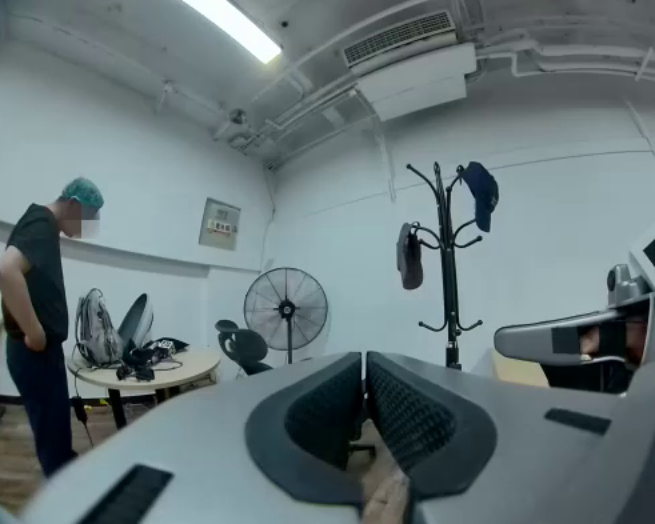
camera depth of the black coat stand ... 0.7m
dark cap position in the image ... [480, 190]
the surface at [238, 203] observed depth ... 2.7m
range the surface at [263, 322] to the standing fan @ [284, 311] ... 0.3m
